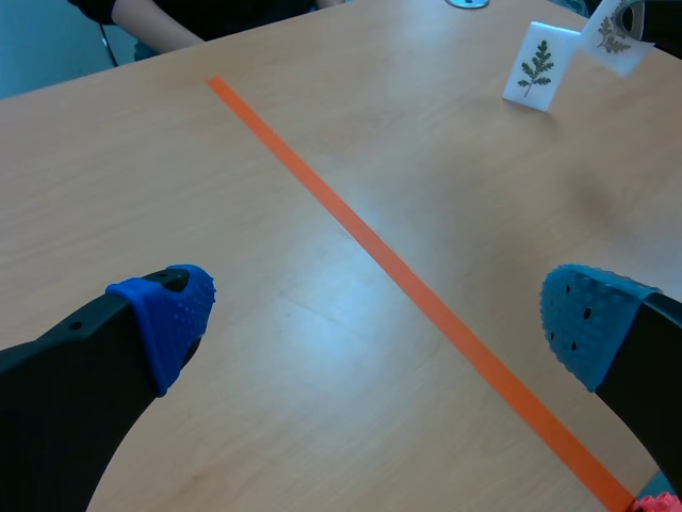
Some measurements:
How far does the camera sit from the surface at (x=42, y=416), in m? Roughly 0.064 meters.
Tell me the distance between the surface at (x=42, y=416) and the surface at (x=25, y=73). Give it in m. Approximately 1.104 meters.
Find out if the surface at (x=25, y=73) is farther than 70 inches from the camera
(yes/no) no
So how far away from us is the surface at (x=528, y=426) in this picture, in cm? The camera is 29.3 centimeters from the surface at (x=528, y=426).
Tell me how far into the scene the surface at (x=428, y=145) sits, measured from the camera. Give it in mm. It's about 473 millimeters away.
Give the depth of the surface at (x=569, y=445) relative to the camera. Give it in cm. About 28.5 centimeters from the camera.
